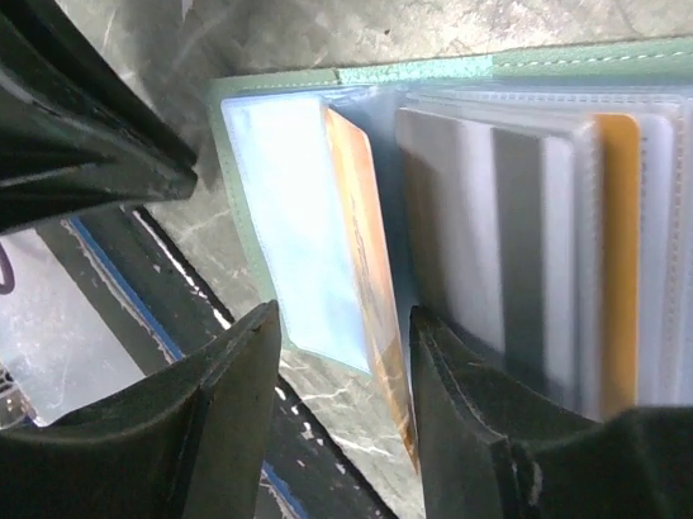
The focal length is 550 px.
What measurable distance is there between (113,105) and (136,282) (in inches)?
5.66

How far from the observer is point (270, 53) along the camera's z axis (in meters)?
0.17

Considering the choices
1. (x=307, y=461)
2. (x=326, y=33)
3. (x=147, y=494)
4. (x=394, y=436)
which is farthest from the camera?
(x=307, y=461)

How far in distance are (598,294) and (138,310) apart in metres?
0.26

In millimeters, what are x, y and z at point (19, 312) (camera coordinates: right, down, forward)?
(-291, 47, 497)

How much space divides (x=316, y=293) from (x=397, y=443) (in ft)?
0.22

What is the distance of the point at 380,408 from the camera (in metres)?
0.20

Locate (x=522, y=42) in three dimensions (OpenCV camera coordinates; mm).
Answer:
(38, -46, 115)

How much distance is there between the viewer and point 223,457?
0.306ft

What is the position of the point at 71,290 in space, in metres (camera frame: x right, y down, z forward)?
(-0.183, 0.020, 0.371)

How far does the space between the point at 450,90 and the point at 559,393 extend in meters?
0.08

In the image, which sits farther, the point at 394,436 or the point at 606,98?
the point at 394,436

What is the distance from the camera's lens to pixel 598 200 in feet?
0.36

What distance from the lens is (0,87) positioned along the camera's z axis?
14.7 cm

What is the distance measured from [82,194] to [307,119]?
89 mm

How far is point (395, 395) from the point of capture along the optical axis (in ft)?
0.55

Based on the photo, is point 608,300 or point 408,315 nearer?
point 608,300

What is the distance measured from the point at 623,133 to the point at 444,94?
0.139 feet

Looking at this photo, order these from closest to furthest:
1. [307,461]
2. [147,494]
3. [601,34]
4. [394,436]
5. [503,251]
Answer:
1. [147,494]
2. [601,34]
3. [503,251]
4. [394,436]
5. [307,461]

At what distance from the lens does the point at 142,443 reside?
0.06m

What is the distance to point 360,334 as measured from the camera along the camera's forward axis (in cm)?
18.7

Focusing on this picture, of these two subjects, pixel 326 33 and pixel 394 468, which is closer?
pixel 326 33

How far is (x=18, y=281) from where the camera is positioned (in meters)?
0.45
